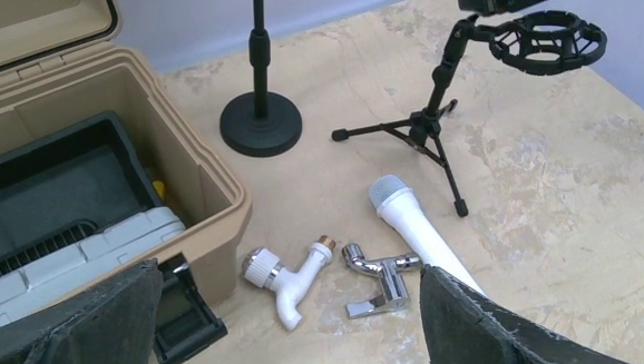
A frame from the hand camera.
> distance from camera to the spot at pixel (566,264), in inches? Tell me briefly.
Depth: 22.3 inches.
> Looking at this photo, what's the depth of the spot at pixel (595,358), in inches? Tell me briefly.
It's roughly 3.1 inches from the lens.
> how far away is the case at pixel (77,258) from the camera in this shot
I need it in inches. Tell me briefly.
The case at pixel (77,258) sits about 14.0 inches away.
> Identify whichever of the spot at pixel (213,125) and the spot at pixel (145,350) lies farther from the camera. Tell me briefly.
The spot at pixel (213,125) is the farther one.
